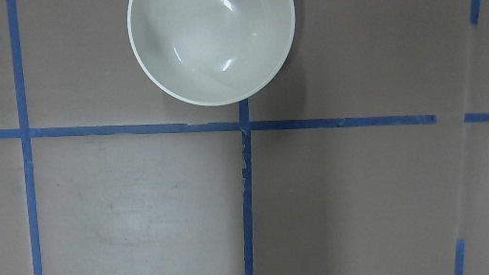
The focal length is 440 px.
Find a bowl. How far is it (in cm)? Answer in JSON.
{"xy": [211, 13], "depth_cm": 46.3}
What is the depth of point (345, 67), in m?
0.469
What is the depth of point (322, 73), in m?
0.470
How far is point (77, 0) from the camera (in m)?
0.457
